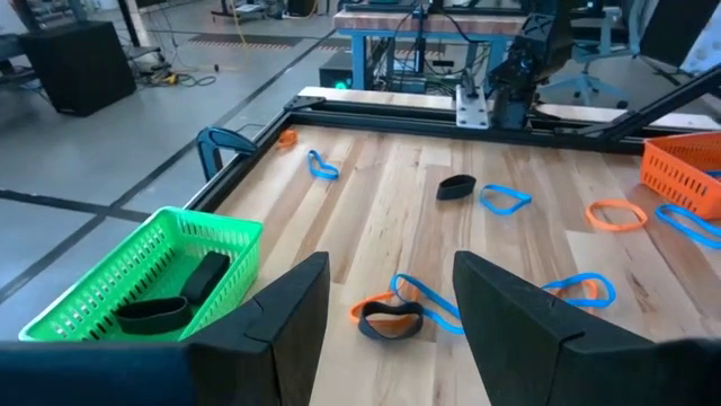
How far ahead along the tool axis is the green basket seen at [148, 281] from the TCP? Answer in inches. About 7.7 in.
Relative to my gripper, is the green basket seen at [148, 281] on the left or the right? Left.
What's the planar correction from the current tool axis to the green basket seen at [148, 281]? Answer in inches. Left 8.3 in and down 4.9 in.
